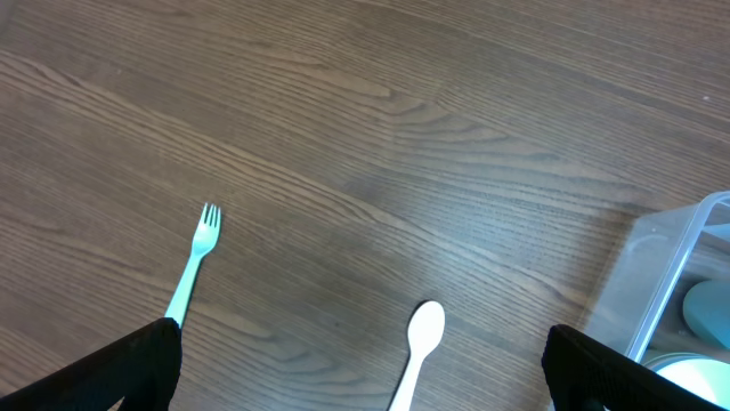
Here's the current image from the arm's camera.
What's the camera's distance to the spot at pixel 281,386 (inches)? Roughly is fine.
The camera is 15 in from the spot at pixel 281,386.

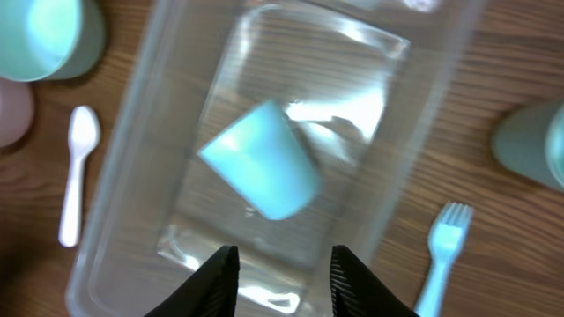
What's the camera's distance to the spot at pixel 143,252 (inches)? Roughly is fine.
The camera is 12 in from the spot at pixel 143,252.

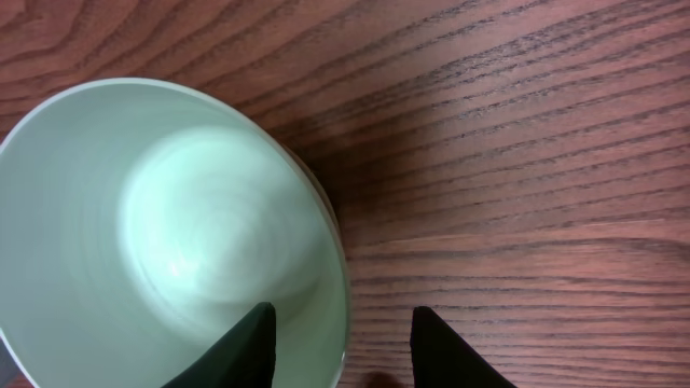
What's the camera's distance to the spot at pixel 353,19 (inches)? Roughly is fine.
The camera is 5 in from the spot at pixel 353,19.

